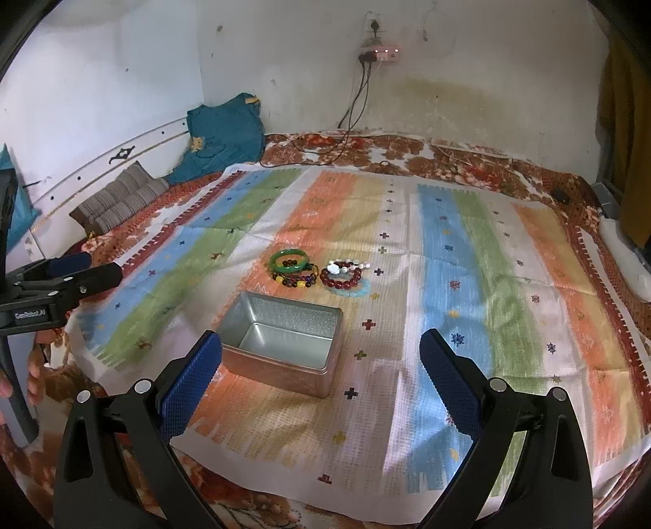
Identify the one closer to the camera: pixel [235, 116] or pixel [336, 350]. Pixel [336, 350], I think.
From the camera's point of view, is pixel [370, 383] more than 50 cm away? no
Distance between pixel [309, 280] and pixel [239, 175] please It comes to 64.2 cm.
